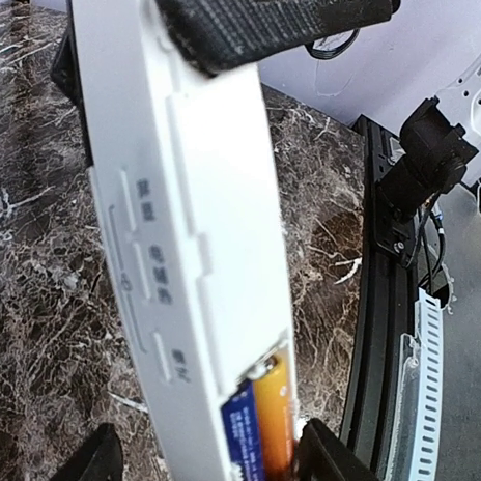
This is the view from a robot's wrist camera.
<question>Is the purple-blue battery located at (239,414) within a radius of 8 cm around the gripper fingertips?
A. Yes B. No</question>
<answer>A</answer>
